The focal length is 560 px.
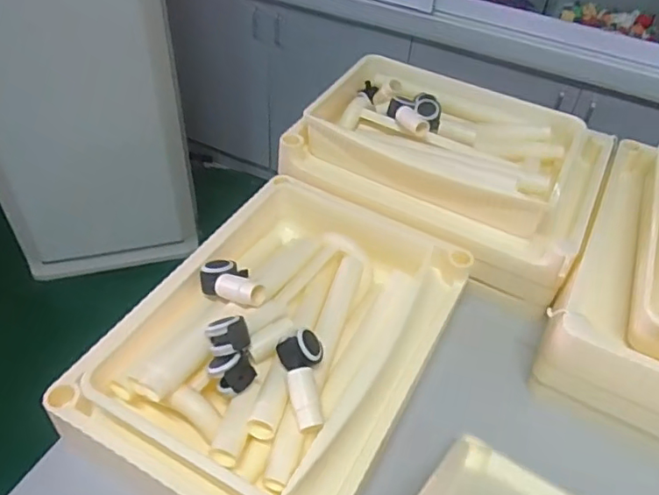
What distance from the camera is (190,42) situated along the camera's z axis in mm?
1693

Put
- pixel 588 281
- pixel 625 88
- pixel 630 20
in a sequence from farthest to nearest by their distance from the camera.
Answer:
1. pixel 630 20
2. pixel 625 88
3. pixel 588 281

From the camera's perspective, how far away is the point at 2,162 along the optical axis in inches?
57.02

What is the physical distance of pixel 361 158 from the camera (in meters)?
0.867

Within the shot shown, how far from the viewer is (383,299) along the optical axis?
2.280 feet

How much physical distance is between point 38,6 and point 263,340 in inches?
41.76

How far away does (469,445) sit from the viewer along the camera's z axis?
25.08 inches

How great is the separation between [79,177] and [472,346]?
117.3 centimetres

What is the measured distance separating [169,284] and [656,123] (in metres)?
1.288

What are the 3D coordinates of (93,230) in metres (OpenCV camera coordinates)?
(-0.679, -0.048, 1.611)

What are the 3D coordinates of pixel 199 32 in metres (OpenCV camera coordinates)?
(-0.391, -0.646, 1.685)

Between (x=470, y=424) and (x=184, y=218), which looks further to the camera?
(x=184, y=218)

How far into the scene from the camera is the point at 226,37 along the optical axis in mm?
1691

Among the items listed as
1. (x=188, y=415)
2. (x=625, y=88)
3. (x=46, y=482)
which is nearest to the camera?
(x=188, y=415)

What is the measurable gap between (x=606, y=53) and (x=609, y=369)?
1.032m

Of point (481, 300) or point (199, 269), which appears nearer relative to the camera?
point (199, 269)

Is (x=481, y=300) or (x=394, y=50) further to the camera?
(x=394, y=50)

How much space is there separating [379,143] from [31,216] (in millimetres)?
1144

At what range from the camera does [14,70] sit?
1319 millimetres

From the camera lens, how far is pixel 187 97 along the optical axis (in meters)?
1.761

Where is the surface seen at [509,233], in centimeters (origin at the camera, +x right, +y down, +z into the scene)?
(25.9, -2.0, 80.3)

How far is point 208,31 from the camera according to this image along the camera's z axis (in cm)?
168.7

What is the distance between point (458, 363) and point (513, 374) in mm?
84
